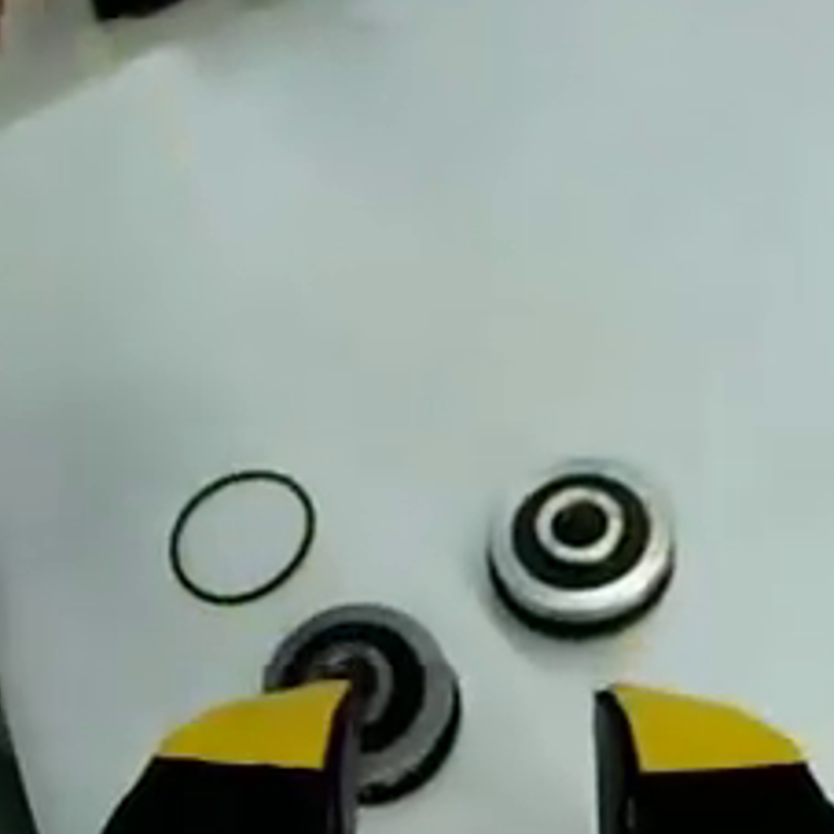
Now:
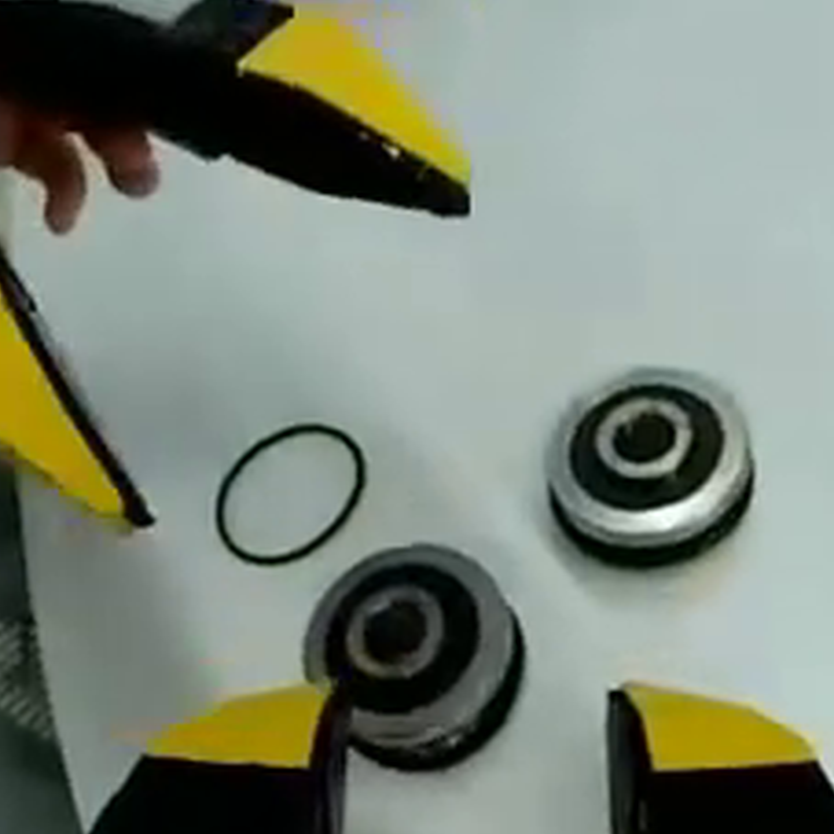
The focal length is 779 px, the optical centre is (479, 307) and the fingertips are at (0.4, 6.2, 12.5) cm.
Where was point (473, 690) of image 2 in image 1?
[418, 741]
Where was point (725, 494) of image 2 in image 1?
[652, 576]
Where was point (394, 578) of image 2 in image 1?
[346, 634]
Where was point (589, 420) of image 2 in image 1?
[529, 503]
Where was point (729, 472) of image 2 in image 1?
[655, 558]
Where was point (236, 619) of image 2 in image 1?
[195, 656]
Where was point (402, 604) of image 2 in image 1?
[354, 658]
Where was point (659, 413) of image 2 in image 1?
[593, 502]
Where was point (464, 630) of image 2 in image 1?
[411, 685]
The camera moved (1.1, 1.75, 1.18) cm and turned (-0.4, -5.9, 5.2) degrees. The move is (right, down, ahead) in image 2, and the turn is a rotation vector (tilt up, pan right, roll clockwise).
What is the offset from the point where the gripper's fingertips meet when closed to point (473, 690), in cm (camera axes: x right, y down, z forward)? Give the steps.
Match in image 1: (418, 741)
Lens distortion: large, but it has little effect on this depth
Corrected for the turn = (418, 741) rotated by (0.4, 5.9, -5.2) degrees = (537, 734)
Parallax in x = 537 − 473 = 64 px
Pixels from centre = 537 − 479 = 58 px
Depth = (focal length × move right − pixels from centre × move ahead) ÷ parallax = (779 × 1.1 − 58 × 1.18) ÷ 64 = (856.9 − 68.44) ÷ 64 = 788.46 ÷ 64 = 12.3 cm
Right of the camera ≈ -0.1 cm
Down from the camera ≈ 6.6 cm
From the fingertips = (right, down, depth) − fingertips = (-0.1, 6.6, 12.3) − (0.4, 6.2, 12.5) = (-0.5, 0.4, -0.2) cm
Between the fingers? yes
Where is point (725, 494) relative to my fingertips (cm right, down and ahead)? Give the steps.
Match in image 1: (652, 576)
Lens distortion: too large to triangulate
Depth ≈ 13.8 cm
Right of the camera ≈ 4.6 cm
Down from the camera ≈ 3.5 cm
From the fingertips = (right, down, depth) − fingertips = (4.6, 3.5, 13.8) − (0.4, 6.2, 12.5) = (4.2, -2.7, 1.3) cm
Between the fingers? no
